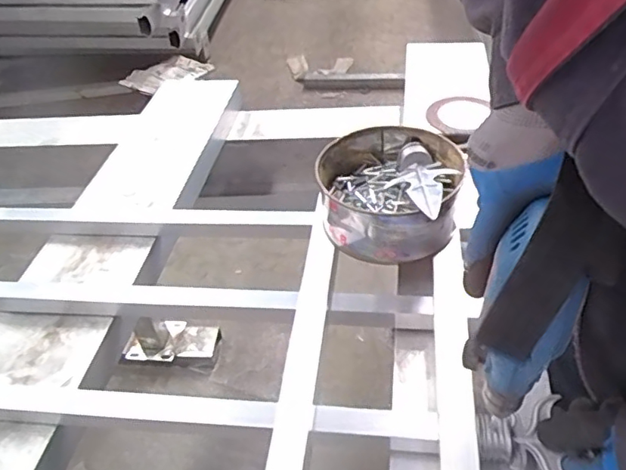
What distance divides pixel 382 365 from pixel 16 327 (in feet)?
2.950

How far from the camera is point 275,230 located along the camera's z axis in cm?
67.7

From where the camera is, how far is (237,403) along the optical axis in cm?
49.5

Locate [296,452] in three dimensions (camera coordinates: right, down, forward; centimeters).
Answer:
(-1.4, 18.1, 46.1)

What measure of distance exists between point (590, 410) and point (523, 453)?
2.58 inches

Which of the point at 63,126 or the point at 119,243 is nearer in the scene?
the point at 119,243

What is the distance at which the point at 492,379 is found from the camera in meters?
0.394

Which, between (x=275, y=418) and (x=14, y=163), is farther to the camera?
(x=14, y=163)

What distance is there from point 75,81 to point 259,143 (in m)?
1.565

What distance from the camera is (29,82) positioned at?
7.360ft

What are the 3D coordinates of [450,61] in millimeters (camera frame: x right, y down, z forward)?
(256, -321, 1024)

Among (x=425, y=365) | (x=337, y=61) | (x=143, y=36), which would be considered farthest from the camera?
(x=337, y=61)

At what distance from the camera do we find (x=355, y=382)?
4.241 ft

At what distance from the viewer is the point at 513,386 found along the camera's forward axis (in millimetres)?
384

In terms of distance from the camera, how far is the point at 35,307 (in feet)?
2.082

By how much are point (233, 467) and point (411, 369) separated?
83.3cm

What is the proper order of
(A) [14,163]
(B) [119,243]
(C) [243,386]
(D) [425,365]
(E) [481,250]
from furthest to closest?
(C) [243,386] → (A) [14,163] → (B) [119,243] → (D) [425,365] → (E) [481,250]

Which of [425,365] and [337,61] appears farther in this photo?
[337,61]

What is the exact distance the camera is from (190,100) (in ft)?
3.397

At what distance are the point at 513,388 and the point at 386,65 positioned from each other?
2.406 meters

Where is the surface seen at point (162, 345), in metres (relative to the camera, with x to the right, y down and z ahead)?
(-0.372, 0.274, 1.366)

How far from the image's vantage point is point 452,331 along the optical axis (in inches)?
21.26

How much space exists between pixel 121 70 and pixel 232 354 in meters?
1.367
